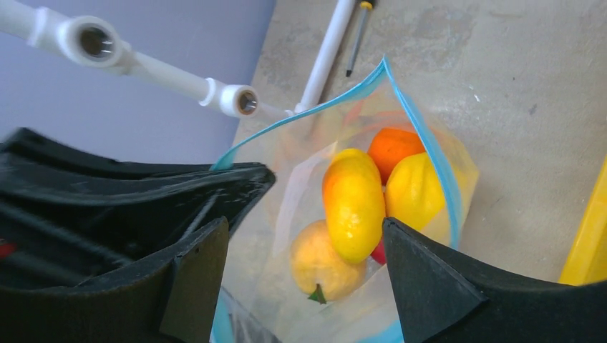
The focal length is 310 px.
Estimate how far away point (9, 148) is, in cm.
12.3
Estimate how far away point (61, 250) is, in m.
0.121
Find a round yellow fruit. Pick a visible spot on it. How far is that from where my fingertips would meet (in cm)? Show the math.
Where the fingertips would meet: pixel (305, 230), depth ~ 14.8 cm
Round yellow fruit: pixel (321, 271), depth ~ 28.0 cm
Forward = object depth - fingertip depth = 28.0 - 14.8 = 13.2 cm
Right of the fingertips ~ 1.3 cm
Down from the fingertips ~ 6.0 cm
Total distance = sqrt(forward**2 + right**2 + down**2) = sqrt(13.2**2 + 1.3**2 + 6.0**2) = 14.6 cm
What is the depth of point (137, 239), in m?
0.152
